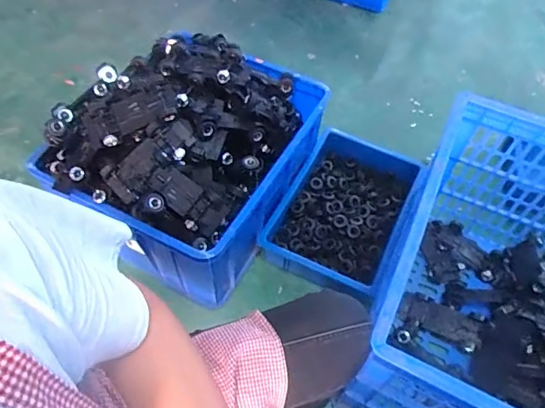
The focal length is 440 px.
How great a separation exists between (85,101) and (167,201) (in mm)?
290

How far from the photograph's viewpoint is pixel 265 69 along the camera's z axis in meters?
1.145

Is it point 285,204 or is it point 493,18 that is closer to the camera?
point 285,204

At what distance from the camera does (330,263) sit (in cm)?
112.7

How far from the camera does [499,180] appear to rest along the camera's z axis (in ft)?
3.439

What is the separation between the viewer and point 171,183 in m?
0.871

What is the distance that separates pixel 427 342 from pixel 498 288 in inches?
9.27

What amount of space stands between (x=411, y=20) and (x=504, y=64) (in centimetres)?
39.4

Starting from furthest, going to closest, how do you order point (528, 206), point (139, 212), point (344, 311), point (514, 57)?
point (514, 57) → point (528, 206) → point (139, 212) → point (344, 311)

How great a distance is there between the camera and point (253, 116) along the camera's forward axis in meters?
0.976

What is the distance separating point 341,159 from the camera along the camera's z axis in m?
1.304

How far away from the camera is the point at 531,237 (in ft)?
3.701

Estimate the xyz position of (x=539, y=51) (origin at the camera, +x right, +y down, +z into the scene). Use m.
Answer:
(0.991, -0.568, 1.647)

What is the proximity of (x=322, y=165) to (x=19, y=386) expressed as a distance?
3.674 ft

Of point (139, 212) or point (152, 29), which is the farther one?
point (152, 29)

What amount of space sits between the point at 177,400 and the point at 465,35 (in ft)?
5.760

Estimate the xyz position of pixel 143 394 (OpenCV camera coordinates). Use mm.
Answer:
(-112, 166, 387)

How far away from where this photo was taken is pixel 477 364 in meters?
0.991

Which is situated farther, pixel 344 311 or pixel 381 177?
pixel 381 177

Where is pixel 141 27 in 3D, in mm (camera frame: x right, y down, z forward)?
(-480, -647, 1626)

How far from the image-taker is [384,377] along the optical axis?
2.352ft

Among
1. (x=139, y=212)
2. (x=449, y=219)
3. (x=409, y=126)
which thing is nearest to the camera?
(x=139, y=212)

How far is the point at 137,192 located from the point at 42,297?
0.658m
